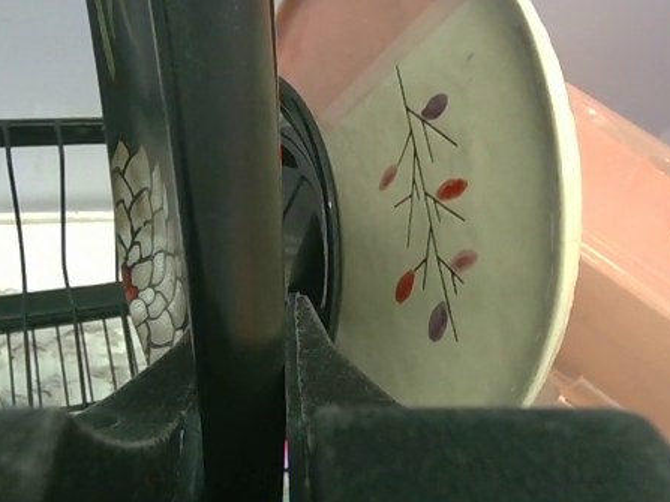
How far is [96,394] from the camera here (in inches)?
17.58

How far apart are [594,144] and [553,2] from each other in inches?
4.93

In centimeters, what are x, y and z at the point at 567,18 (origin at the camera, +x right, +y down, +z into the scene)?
(20.0, -20.1, 51.5)

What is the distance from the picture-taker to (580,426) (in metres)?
0.035

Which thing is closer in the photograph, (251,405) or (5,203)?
(251,405)

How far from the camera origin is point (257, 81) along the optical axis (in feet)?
0.258

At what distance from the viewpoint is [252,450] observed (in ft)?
0.307

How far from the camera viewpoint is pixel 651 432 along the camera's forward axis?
0.035 m

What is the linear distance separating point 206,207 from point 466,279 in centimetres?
11.6

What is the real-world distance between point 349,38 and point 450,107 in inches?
2.64

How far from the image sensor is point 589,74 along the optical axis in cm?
58.7

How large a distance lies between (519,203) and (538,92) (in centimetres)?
2.9

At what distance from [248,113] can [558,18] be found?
1.678ft

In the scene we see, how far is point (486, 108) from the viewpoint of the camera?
0.169 metres

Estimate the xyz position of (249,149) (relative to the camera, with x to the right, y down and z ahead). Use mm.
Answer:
(-12, -14, 80)

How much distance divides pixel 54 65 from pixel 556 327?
393 millimetres

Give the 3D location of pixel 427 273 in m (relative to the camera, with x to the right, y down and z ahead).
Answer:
(0.029, 0.007, 0.190)

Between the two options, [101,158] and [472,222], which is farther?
[101,158]

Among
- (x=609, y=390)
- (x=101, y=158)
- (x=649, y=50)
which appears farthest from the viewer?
(x=649, y=50)

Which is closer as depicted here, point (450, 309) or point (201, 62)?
point (201, 62)

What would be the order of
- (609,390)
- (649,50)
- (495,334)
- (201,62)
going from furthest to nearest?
(649,50), (609,390), (495,334), (201,62)

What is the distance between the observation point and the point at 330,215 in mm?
207

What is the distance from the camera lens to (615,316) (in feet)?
1.372
